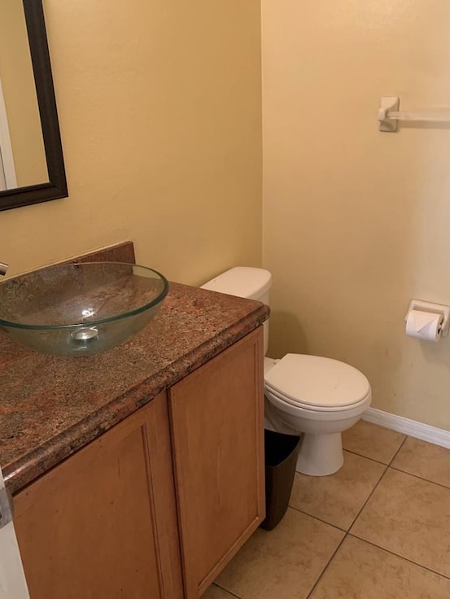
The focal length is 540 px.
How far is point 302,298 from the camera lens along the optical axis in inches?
99.6

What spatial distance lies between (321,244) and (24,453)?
1.69 m

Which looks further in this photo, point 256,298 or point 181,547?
point 256,298

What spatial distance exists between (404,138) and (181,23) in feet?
2.98

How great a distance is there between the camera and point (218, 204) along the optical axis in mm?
2191

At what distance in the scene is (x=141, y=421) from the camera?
1.19m

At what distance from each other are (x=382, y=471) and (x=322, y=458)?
0.86ft

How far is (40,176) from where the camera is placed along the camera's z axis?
1513 millimetres

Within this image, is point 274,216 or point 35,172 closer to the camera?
point 35,172

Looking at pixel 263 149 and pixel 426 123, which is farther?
pixel 263 149

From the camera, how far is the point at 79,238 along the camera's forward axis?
5.48 feet

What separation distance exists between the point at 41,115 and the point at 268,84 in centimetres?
114

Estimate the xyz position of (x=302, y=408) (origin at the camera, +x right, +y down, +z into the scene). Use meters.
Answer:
(0.28, 0.39, 1.94)

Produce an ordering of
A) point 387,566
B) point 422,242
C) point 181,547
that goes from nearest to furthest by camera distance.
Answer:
point 181,547 < point 387,566 < point 422,242

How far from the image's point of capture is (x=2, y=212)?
1441 mm

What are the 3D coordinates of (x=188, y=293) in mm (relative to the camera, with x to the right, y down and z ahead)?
(-113, -19, 1680)

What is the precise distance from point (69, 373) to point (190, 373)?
0.28 metres

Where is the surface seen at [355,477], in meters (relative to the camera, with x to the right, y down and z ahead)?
(0.52, 0.71, 2.18)

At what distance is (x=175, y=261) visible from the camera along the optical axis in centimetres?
204

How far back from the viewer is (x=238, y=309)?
1.53 metres

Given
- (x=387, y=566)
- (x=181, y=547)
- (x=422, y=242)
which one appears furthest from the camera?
(x=422, y=242)

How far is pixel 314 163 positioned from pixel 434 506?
4.69 feet

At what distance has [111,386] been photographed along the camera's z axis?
1.18 meters
